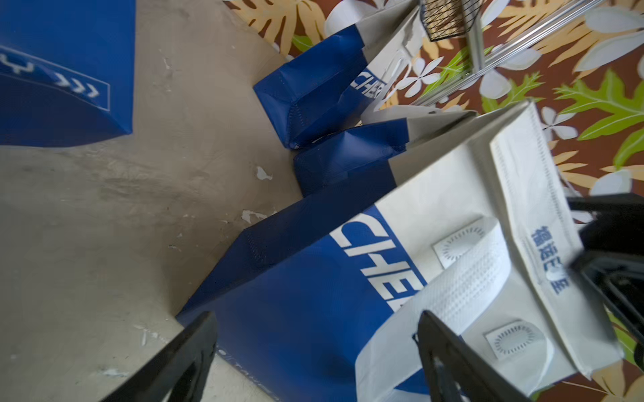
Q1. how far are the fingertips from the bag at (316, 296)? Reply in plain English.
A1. The distance from the fingertips to the bag at (316, 296) is 3.8 centimeters.

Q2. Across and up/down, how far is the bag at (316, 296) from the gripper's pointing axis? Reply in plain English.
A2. The in-plane displacement from the gripper axis to the bag at (316, 296) amounts to 0.2 centimeters left and 2.1 centimeters down.

